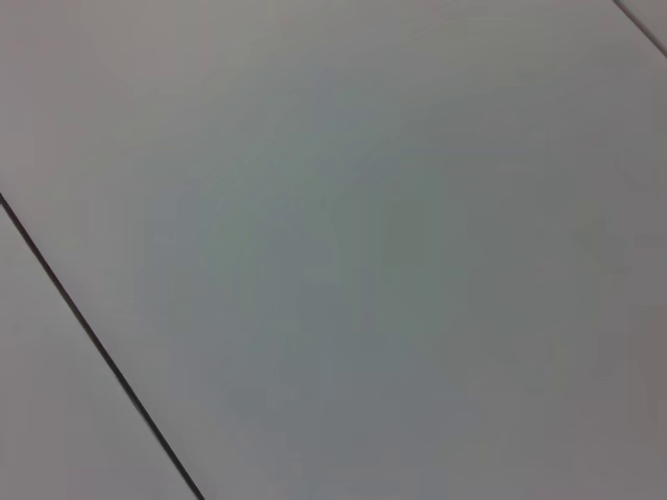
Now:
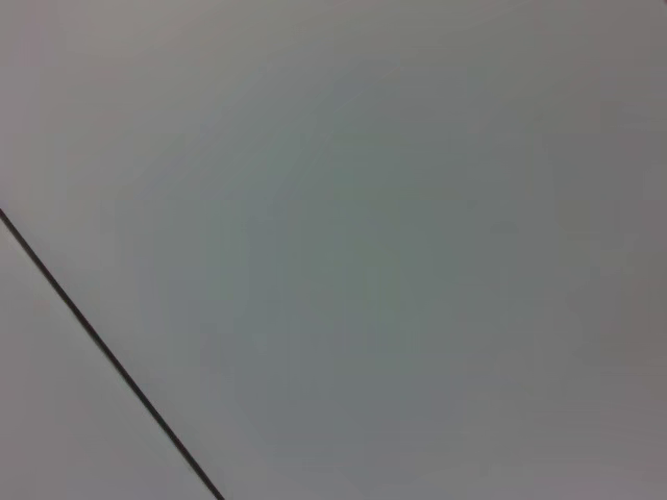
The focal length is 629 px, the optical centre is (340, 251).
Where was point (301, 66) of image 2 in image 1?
[340, 145]
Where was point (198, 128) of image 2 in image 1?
[241, 202]
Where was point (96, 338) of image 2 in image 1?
[136, 400]
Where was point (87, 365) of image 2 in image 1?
[126, 427]
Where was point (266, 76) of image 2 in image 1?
[306, 154]
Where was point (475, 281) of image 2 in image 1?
[503, 359]
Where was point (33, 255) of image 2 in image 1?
[82, 319]
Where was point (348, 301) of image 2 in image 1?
[378, 374]
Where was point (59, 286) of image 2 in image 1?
[104, 349]
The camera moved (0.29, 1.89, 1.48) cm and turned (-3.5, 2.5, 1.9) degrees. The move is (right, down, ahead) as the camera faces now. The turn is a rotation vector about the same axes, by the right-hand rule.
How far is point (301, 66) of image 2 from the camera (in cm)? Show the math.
Match in image 1: (340, 145)
Lens distortion: small
With the camera's turn undone = (340, 145) rotated by (3.5, -2.5, -1.9) degrees = (308, 105)
Disparity in y = 105 - 66 = 39 px
Pixels from centre = 105 - 251 = -146 px
Depth = (focal length × move down - pixels from centre × move ahead) / disparity = (629 × 1.89 - (-146) × 1.48) / 39 = (1188.81 - (-216.08)) / 39 = 1404.89 / 39 = 36.0 cm
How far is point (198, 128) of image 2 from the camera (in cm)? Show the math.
Match in image 1: (241, 202)
Lens distortion: small
With the camera's turn undone = (241, 202) rotated by (3.5, -2.5, -1.9) degrees = (210, 166)
Disparity in y = 166 - 128 = 38 px
Pixels from centre = 166 - 251 = -85 px
Depth = (focal length × move down - pixels from centre × move ahead) / disparity = (629 × 1.89 - (-85) × 1.48) / 38 = (1188.81 - (-125.8)) / 38 = 1314.61 / 38 = 34.6 cm
